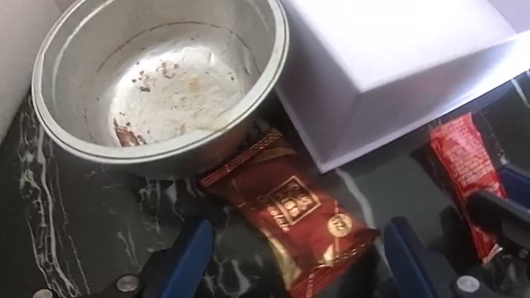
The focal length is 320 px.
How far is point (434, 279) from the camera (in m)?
0.073
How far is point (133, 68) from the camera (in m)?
0.144
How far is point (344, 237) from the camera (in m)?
0.116
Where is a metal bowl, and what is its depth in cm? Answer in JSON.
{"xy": [154, 73], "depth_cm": 14.9}
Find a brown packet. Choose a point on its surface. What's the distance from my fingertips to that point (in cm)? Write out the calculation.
Where the fingertips would meet: at (298, 216), depth ≈ 13.1 cm
Brown packet: at (314, 236), depth ≈ 11.5 cm
Forward = object depth - fingertip depth = 11.5 - 13.1 = -1.6 cm
Right of the fingertips ≈ 0.6 cm
Down from the fingertips ≈ 0.4 cm
Total distance = sqrt(forward^2 + right^2 + down^2) = sqrt((-1.6)^2 + 0.6^2 + 0.4^2) = 1.8 cm
